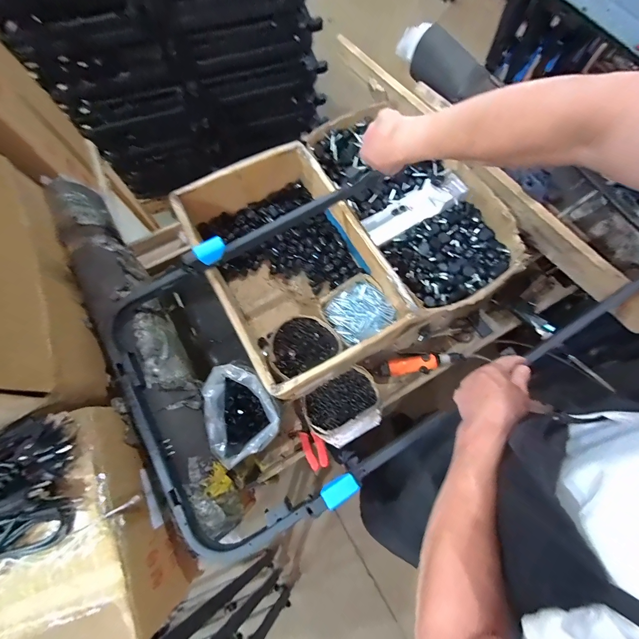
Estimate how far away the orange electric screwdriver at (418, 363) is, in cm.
75.7
